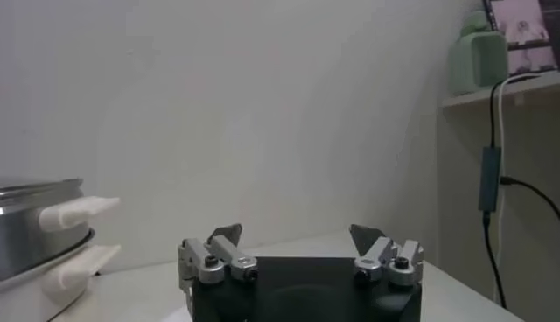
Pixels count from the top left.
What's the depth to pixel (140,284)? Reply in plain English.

In camera coordinates, pixel (140,284) has a depth of 54.5 centimeters.

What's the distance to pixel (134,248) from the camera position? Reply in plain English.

The distance between the lens and pixel (134,248) is 62.8 centimeters.

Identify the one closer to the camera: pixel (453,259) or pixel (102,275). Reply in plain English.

Comparing how far pixel (453,259) and pixel (102,275) are from the camera, the nearer is pixel (102,275).

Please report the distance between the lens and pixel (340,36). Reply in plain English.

The photo places pixel (340,36) at a depth of 68.8 centimeters.

